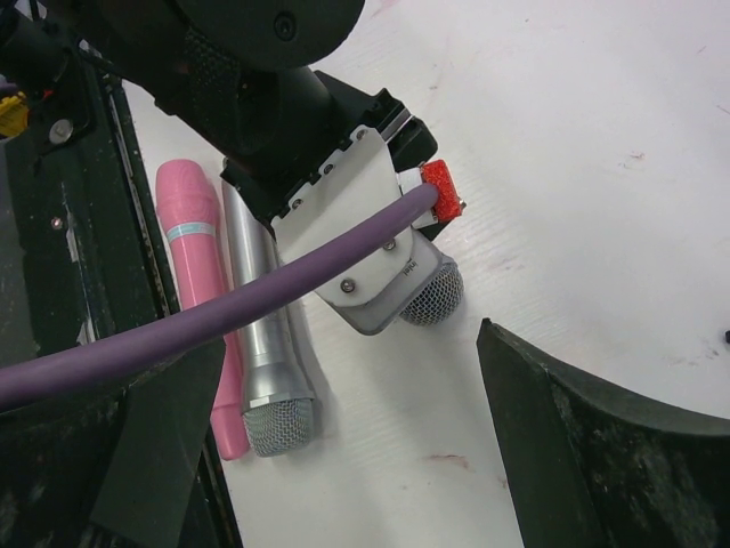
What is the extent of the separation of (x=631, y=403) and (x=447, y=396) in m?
0.22

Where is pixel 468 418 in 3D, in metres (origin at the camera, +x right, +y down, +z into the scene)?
(0.065, 0.092, 0.289)

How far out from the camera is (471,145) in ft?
1.11

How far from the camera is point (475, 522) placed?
27.3 centimetres

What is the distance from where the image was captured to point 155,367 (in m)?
0.11

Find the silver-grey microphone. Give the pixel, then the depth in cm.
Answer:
(260,344), 30.3 cm

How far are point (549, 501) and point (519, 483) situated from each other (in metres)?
0.02

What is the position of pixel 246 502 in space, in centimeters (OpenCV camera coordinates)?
(-8.5, 15.9, 31.3)

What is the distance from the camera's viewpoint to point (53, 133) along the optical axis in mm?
456

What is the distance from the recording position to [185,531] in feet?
1.04

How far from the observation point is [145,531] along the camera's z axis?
0.318 feet

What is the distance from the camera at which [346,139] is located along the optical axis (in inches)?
7.40

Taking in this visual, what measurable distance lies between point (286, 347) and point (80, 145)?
331mm

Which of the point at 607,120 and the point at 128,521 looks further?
the point at 607,120

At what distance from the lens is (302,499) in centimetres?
30.4

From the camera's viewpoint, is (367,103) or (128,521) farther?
(367,103)

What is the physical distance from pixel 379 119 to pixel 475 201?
0.15 meters

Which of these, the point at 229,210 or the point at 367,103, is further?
the point at 229,210
